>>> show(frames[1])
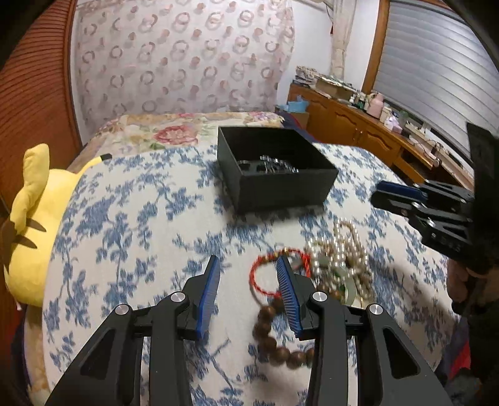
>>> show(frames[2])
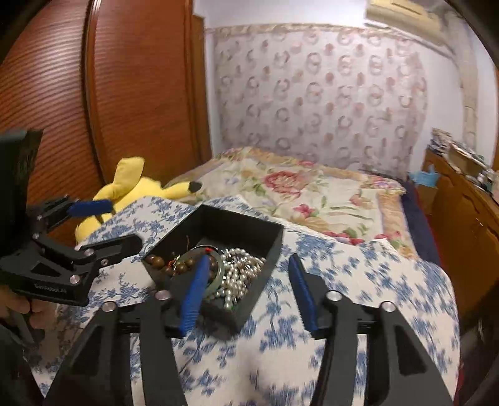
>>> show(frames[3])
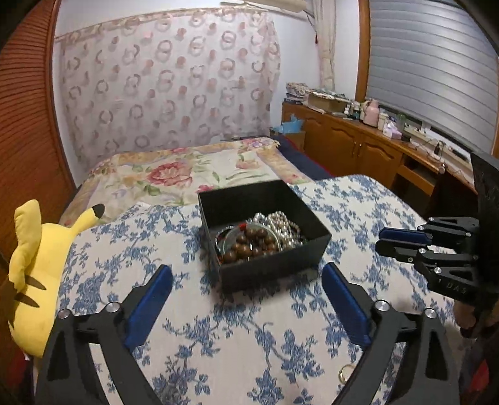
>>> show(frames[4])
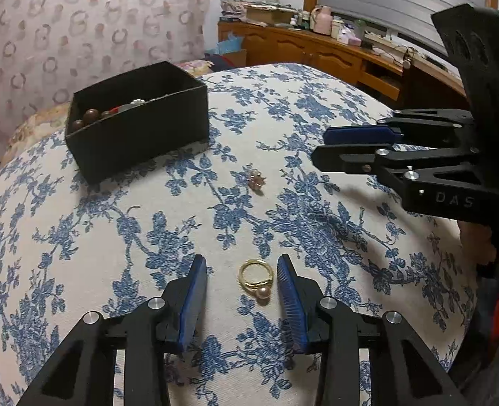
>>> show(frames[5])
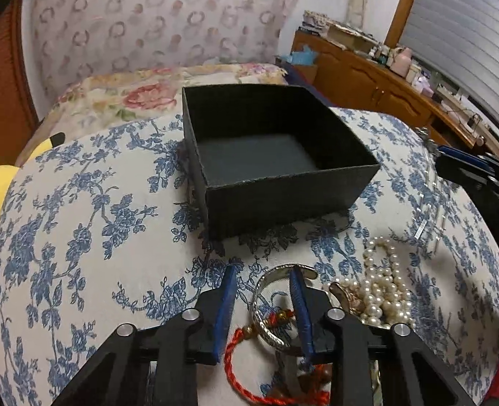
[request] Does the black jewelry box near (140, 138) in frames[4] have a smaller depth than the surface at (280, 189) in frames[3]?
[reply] yes
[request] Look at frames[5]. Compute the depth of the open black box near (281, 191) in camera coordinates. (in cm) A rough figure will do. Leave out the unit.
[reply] 13
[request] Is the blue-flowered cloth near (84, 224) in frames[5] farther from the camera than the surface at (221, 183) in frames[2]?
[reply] no
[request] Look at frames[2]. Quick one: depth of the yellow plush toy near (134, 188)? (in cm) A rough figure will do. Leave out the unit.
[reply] 61
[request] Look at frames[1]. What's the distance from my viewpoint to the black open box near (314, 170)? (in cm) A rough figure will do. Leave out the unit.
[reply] 21
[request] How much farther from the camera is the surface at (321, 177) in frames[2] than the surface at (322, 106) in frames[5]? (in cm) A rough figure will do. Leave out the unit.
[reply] 94
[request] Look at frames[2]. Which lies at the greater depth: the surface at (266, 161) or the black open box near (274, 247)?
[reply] surface at (266, 161)
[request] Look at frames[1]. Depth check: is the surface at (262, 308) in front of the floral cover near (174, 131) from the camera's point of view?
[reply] yes
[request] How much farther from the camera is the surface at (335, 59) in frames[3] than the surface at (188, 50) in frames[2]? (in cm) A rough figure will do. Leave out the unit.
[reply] 73
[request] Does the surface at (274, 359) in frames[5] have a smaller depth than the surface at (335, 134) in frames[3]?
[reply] yes
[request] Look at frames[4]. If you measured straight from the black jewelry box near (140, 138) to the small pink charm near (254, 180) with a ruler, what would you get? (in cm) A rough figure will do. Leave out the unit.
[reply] 10
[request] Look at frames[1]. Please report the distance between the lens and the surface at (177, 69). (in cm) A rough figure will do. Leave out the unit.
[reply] 141
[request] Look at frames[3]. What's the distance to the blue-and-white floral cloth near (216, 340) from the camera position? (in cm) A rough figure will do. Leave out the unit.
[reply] 16
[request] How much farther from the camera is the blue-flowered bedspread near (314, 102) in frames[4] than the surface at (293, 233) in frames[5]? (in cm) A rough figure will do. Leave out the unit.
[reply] 12
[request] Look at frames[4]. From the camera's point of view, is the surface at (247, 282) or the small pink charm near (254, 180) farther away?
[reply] small pink charm near (254, 180)
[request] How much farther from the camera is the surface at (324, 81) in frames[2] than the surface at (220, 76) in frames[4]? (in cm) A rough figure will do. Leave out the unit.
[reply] 112
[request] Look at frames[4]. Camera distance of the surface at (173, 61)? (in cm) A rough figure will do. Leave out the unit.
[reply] 173
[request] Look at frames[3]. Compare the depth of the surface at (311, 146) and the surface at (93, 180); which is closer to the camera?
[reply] surface at (93, 180)
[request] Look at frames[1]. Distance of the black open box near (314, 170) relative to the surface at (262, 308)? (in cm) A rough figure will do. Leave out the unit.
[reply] 15
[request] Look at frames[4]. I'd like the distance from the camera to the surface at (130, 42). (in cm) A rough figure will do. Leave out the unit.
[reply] 136
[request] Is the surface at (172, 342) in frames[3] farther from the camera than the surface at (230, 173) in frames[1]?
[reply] no
